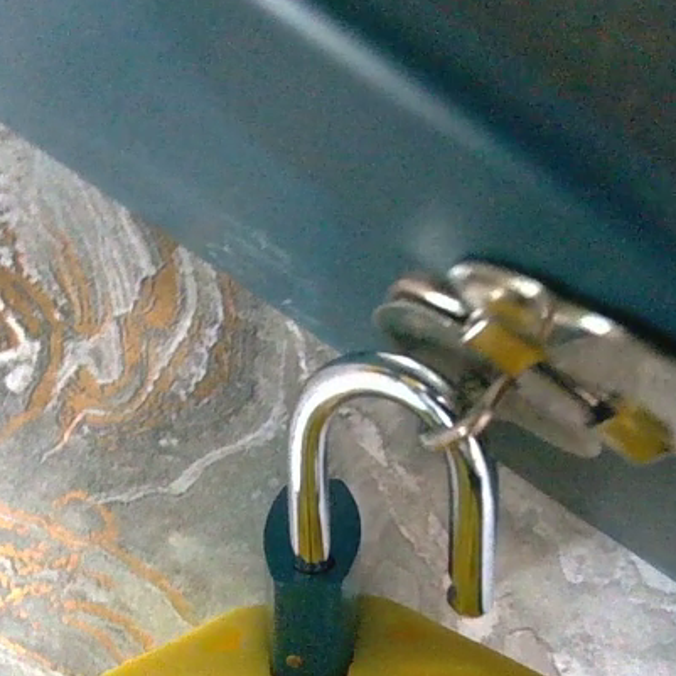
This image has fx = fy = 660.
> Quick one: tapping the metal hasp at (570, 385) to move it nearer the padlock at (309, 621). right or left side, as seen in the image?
right
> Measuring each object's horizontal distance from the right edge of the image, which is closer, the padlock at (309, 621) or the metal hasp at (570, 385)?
the metal hasp
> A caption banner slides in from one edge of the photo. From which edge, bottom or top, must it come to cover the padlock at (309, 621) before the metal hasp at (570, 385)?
bottom
